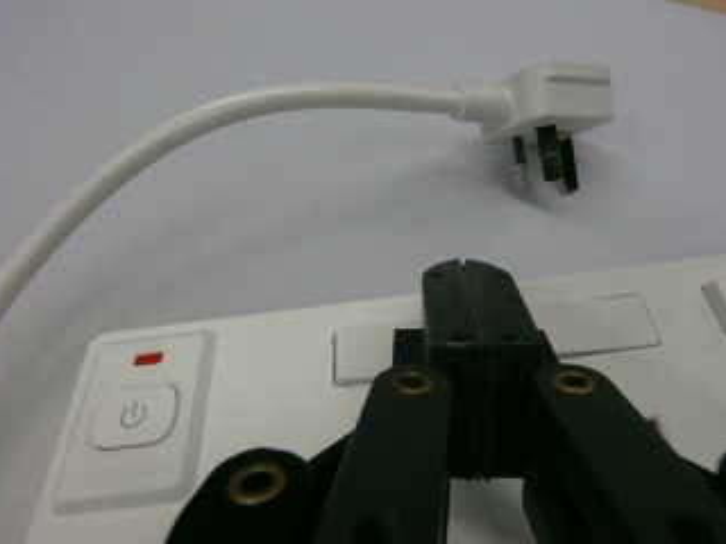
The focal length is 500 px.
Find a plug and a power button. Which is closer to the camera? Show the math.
Plug: pixel (559, 96), depth ≈ 14.6 cm
Power button: pixel (134, 422), depth ≈ 10.5 cm
Compare the depths: 10.5 < 14.6
Closer to the camera: power button
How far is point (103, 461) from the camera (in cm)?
10.2
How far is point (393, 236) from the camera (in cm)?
16.5
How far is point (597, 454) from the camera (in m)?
0.055
